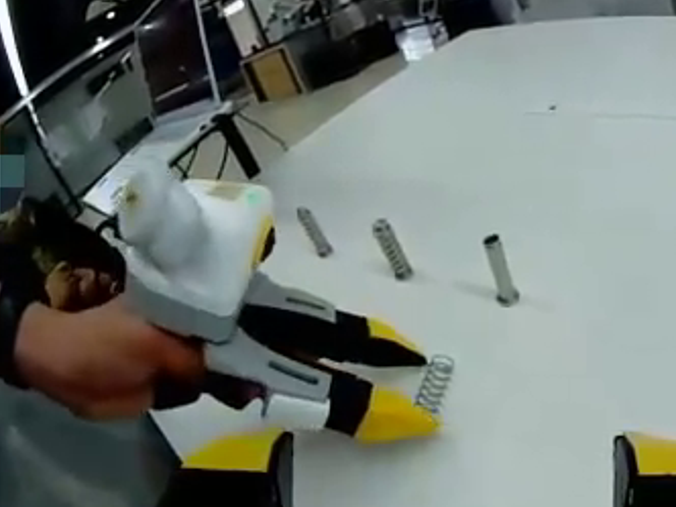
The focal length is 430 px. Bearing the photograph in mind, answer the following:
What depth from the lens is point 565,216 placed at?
33.9 centimetres

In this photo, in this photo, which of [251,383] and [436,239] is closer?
[251,383]

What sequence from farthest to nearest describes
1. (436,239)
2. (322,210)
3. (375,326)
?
1. (322,210)
2. (436,239)
3. (375,326)

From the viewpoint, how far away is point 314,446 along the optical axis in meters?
0.28

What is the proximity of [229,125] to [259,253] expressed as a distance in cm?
72.5

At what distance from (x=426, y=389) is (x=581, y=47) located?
76.4 cm

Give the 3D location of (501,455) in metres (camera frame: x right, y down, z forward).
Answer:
(0.088, 0.116, 0.213)

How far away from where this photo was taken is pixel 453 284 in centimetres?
34.2

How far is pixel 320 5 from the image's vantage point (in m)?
4.89

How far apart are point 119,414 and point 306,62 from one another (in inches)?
206.31

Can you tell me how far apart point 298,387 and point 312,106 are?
4335mm

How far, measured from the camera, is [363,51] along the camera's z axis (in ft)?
16.00

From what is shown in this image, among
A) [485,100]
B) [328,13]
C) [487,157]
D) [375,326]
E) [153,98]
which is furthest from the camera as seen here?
[328,13]

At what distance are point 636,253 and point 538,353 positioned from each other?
0.12m

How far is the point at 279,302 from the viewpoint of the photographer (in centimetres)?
26.3

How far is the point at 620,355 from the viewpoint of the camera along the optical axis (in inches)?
8.60

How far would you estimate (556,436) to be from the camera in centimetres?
20.4

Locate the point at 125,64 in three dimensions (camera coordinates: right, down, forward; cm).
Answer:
(-313.8, -254.6, 512.9)

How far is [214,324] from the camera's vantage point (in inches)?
7.92

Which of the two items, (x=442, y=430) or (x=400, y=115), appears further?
(x=400, y=115)

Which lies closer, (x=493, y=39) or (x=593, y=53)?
(x=593, y=53)

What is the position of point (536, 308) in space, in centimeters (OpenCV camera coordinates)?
(13.9, 4.0, 28.1)

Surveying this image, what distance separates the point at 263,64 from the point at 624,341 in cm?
550.8
